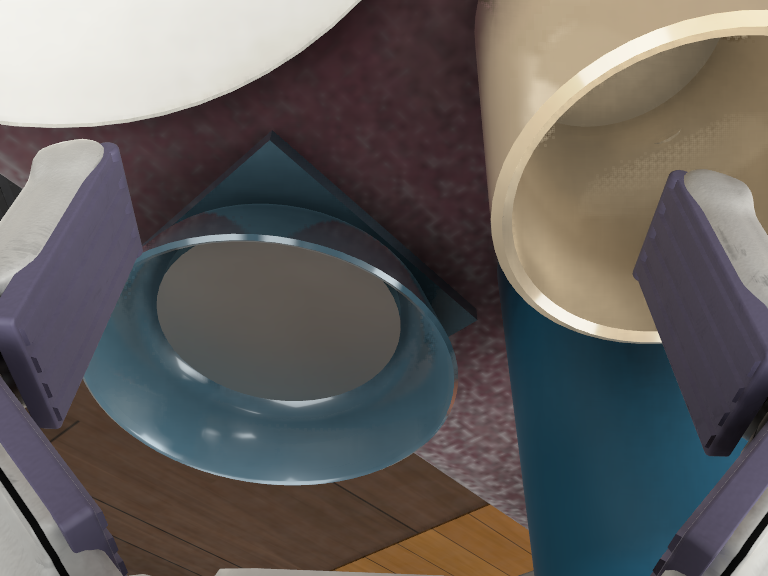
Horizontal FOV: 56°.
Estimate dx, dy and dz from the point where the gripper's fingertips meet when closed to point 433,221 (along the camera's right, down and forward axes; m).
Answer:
(0.016, -0.008, 0.118)

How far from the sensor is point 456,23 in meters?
0.21

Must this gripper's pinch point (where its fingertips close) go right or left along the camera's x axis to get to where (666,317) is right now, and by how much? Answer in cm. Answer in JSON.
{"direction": "right", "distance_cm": 4.8}

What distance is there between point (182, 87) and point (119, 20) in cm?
2.3

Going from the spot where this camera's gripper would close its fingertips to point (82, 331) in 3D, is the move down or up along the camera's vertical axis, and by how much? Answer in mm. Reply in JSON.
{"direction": "down", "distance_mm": 22}

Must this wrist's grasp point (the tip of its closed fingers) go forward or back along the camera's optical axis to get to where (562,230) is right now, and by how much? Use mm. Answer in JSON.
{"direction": "forward", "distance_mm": 45}

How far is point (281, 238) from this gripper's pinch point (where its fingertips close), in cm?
7.7

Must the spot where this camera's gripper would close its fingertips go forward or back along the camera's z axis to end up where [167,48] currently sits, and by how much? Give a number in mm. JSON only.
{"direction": "forward", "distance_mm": 61}

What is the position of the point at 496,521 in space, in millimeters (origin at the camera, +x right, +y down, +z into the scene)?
(286, 593, 1843)

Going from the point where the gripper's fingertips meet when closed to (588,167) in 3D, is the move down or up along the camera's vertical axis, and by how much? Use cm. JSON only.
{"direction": "up", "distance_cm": 1.9}

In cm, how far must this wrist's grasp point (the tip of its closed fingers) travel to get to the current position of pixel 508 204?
2.2

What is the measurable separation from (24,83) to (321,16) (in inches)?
3.45

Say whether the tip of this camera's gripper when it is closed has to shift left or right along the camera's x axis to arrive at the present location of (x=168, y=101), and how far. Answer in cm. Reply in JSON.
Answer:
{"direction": "left", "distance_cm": 6.3}

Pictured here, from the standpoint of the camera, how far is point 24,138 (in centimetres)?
23.6

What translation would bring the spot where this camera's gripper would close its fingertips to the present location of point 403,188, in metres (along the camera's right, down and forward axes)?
(0.005, -0.019, 0.109)

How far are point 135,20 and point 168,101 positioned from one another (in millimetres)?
23

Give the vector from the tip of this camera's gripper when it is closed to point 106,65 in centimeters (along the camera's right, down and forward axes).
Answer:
(-7.8, -4.7, 6.5)

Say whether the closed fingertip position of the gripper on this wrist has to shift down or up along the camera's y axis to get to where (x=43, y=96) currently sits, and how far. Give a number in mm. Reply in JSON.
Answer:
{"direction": "up", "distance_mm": 40}

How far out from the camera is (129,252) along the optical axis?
13.4cm

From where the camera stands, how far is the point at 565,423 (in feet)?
0.60
